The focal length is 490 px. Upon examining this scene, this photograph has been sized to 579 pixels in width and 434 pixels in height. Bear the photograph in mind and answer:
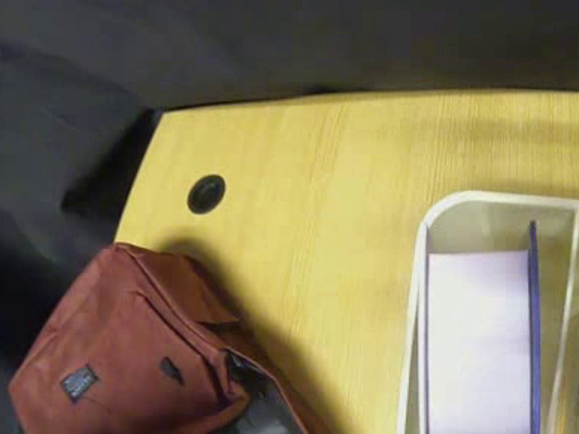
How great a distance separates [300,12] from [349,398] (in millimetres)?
375

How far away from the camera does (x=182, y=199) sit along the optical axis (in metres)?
0.598

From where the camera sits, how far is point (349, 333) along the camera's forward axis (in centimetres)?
43.7

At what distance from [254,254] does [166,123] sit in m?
0.290

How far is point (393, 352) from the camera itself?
41.3 cm

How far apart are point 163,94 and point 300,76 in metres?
0.157

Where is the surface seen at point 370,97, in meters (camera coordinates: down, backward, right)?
(-0.158, -0.546, 0.087)

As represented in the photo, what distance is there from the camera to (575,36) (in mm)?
304

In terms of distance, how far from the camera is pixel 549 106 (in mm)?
449

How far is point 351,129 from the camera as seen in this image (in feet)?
1.761

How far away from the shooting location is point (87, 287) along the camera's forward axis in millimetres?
462

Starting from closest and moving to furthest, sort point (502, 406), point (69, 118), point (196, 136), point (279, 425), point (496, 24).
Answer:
1. point (502, 406)
2. point (496, 24)
3. point (279, 425)
4. point (69, 118)
5. point (196, 136)

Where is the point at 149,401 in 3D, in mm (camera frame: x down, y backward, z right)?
(182, -409, -142)

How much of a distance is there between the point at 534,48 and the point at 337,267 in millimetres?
292

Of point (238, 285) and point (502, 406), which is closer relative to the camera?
point (502, 406)

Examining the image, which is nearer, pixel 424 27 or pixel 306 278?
pixel 424 27

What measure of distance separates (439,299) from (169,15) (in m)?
0.372

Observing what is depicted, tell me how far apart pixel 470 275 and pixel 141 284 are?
35.7 cm

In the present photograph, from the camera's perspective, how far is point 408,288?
1.416 feet

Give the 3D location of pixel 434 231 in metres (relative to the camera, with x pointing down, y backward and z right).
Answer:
(0.009, -0.263, 0.081)

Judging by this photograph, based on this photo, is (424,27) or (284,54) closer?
(424,27)

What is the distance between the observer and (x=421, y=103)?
51.4cm

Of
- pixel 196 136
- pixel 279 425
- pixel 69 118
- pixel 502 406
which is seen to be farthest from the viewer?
pixel 196 136
